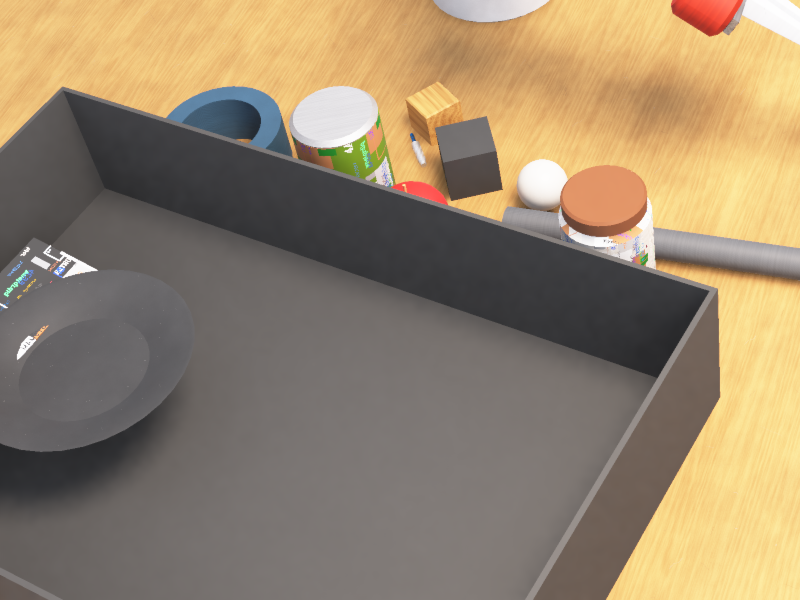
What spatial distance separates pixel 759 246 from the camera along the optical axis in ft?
3.91

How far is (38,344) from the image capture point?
1.20m

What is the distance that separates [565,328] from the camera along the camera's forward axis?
1.17 meters

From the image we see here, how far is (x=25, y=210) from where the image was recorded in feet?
4.33

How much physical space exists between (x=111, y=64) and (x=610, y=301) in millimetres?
647

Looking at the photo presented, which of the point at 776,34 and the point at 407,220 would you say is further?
the point at 776,34

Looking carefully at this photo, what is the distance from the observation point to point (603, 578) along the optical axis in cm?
101.8

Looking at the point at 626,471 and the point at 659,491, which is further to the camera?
the point at 659,491

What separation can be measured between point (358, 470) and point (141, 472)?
170 mm

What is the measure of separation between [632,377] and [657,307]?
8.5 cm

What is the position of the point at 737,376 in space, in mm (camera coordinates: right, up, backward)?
(251, -57, -1143)

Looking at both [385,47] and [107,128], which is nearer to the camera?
[107,128]

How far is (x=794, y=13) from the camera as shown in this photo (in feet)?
3.85

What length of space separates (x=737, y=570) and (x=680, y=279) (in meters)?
0.20

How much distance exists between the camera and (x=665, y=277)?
1060 mm

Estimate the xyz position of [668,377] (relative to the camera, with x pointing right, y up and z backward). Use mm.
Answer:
(176, -51, -1009)

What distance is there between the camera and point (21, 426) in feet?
3.71
